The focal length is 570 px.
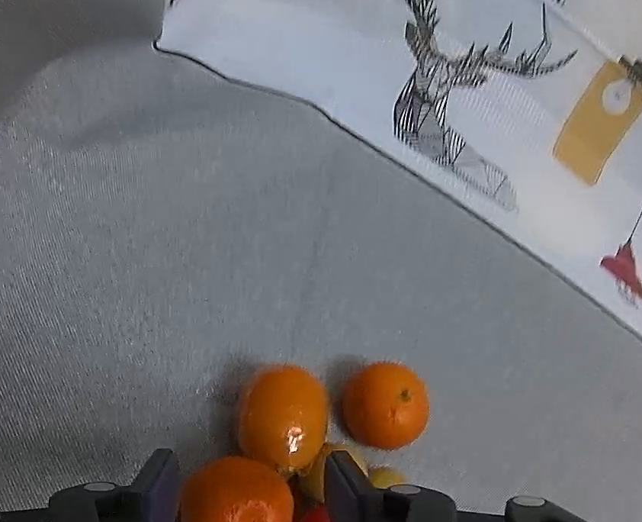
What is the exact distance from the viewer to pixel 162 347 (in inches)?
8.45

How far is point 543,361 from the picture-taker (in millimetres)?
351

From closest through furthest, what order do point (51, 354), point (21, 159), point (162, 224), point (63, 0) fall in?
1. point (63, 0)
2. point (51, 354)
3. point (21, 159)
4. point (162, 224)

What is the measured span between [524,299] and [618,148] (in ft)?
0.715

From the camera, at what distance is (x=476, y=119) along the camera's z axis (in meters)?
0.449

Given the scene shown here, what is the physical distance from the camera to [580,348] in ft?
1.263

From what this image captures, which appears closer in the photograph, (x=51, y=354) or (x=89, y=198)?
(x=51, y=354)

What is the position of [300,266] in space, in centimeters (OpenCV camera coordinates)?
(-1.0, 0.3, 27.8)

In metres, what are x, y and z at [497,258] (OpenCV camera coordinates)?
(0.124, -0.004, 0.386)

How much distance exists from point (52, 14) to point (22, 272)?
97 mm

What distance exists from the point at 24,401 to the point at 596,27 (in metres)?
0.496

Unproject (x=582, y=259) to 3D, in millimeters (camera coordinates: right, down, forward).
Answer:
(230, -6, 463)

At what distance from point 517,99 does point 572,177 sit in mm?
89

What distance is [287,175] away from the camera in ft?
1.010

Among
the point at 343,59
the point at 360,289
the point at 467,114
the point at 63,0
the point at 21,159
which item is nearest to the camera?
the point at 63,0

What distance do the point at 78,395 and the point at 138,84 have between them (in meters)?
0.172

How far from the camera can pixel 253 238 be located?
10.63 inches

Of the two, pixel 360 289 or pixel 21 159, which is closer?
pixel 21 159

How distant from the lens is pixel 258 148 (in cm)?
30.6

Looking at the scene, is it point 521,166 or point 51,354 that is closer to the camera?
point 51,354

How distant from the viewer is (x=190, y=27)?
341 mm

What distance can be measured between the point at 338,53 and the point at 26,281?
0.295m

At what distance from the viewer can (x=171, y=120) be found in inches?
11.04
